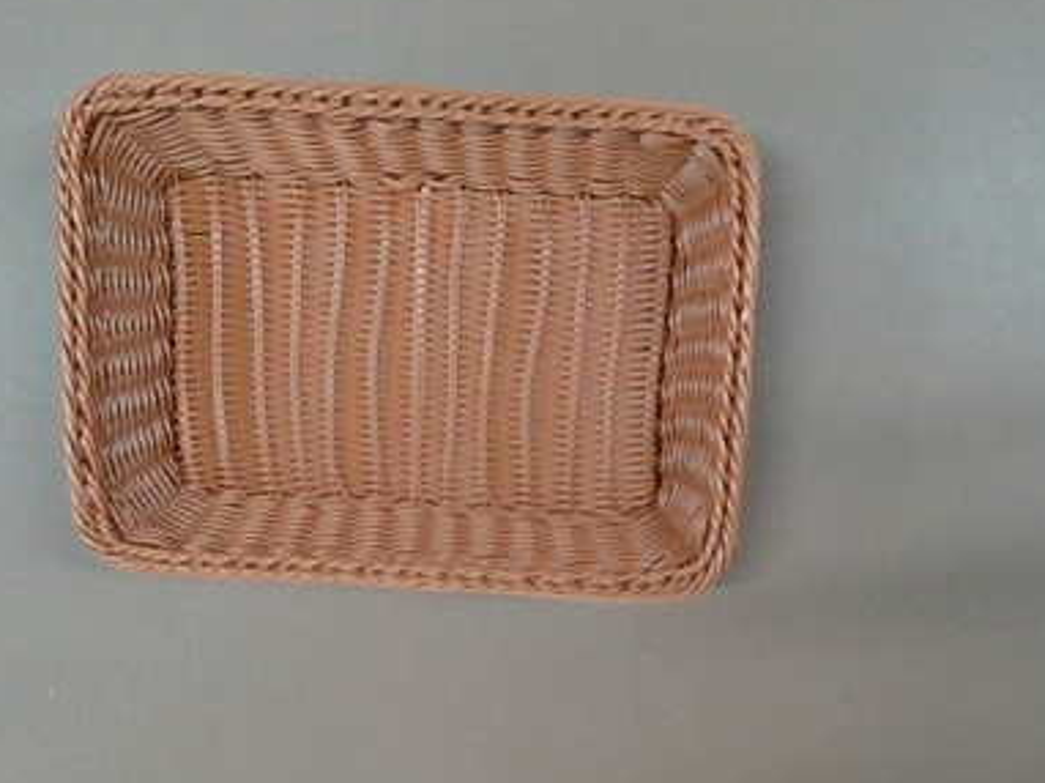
Input: Before I do anything, I need to know how wide the brown basket is. (in centimetres) Round it. Digits only.
Output: 24
Input: Guess the length of the brown basket. (in centimetres) Round it. Digits only.
Output: 35
Input: The brown basket — depth, in centimetres? Round it. Digits only.
Output: 59
